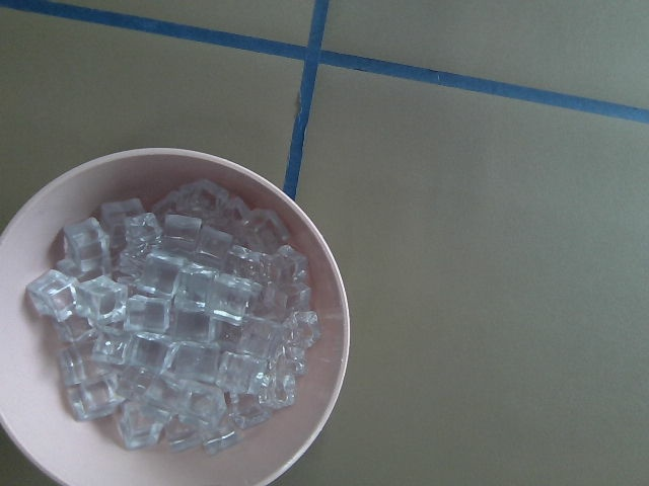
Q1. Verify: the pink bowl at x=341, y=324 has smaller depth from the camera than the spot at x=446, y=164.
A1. yes

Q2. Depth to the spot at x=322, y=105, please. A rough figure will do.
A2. It's roughly 35 centimeters from the lens.

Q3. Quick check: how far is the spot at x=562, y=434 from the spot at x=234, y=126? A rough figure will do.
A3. About 35 centimeters, straight-line.

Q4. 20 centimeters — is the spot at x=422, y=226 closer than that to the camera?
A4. no

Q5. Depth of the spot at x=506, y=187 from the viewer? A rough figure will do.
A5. 36 centimeters from the camera.

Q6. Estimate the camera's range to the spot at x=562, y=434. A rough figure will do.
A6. Somewhere near 36 centimeters.

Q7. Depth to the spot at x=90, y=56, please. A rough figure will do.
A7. Around 34 centimeters.

